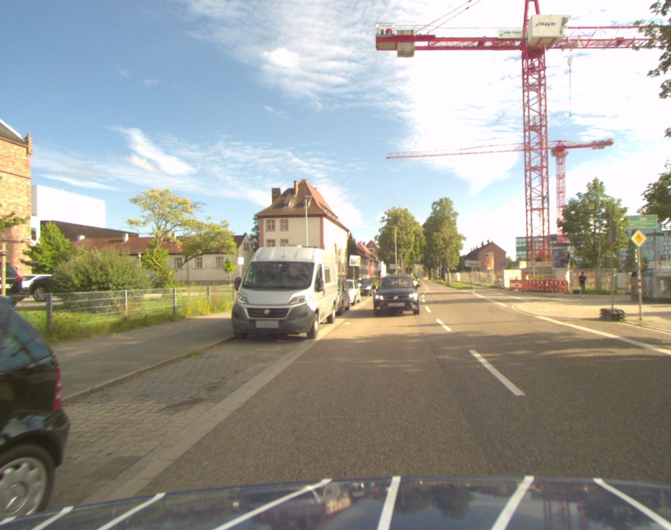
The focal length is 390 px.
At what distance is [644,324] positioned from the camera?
10254mm

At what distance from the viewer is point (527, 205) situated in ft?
137

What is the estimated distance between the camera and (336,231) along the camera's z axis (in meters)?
75.7

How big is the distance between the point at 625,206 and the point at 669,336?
88.3 feet

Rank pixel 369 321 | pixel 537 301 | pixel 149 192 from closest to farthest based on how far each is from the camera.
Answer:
pixel 369 321
pixel 149 192
pixel 537 301

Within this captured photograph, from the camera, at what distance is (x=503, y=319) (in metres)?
12.9

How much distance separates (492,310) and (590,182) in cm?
2261

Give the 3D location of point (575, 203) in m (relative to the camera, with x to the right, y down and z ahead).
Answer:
(19.70, -5.10, 29.61)

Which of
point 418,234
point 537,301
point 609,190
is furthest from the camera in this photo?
point 418,234

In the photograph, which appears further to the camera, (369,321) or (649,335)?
(369,321)

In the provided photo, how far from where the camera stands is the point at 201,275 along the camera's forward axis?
7021 centimetres

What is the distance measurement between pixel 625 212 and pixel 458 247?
4608 centimetres

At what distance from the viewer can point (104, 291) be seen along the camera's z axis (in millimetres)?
13781

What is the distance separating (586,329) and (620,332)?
797 mm

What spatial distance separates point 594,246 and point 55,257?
2111 inches

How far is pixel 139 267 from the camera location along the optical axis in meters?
16.0

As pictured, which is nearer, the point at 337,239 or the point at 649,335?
the point at 649,335

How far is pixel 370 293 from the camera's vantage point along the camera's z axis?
106 feet

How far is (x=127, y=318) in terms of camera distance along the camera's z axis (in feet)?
41.2

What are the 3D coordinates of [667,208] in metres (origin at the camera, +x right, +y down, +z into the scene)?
(17.57, -3.05, 18.35)

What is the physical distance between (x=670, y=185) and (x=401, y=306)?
17.9 m

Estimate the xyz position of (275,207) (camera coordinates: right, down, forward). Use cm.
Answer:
(-938, -943, 6877)

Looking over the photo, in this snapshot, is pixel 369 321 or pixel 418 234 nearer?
pixel 369 321
